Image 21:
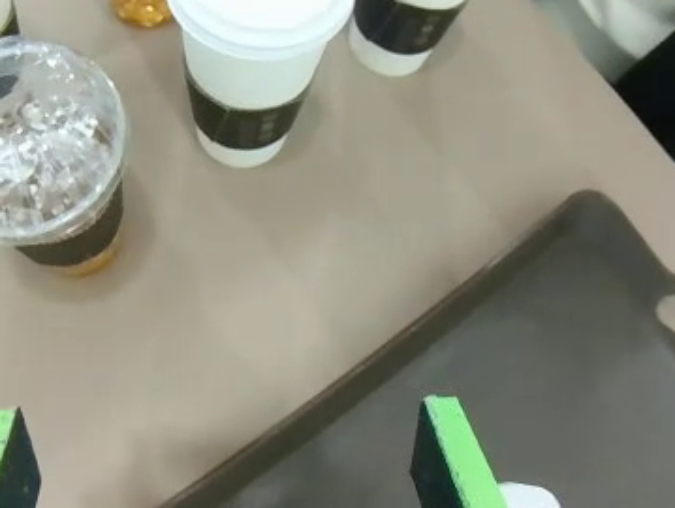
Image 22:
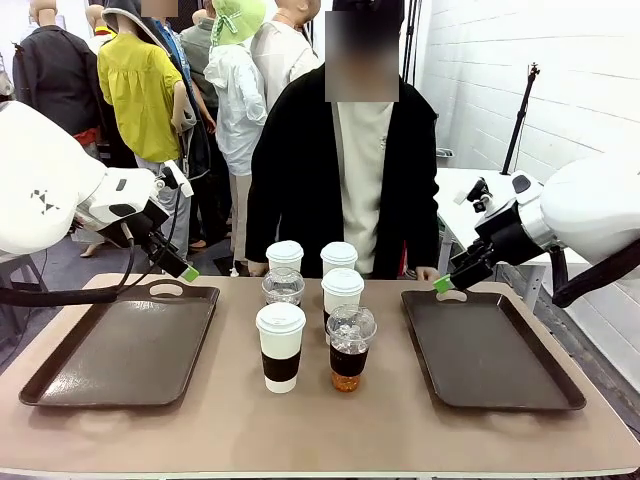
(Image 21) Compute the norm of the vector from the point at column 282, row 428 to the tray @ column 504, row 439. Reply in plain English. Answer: Around 5.7 inches, point to point.
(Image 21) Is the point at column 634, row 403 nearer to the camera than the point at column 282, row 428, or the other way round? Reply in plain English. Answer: Pretty sure it's the point at column 282, row 428.
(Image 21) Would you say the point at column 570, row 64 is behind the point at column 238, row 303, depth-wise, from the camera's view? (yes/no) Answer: yes
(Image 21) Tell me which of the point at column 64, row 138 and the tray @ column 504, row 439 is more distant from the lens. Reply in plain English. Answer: The tray @ column 504, row 439 is further.
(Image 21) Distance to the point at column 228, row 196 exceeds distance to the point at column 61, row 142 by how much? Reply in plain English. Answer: Something like 7.0 inches.
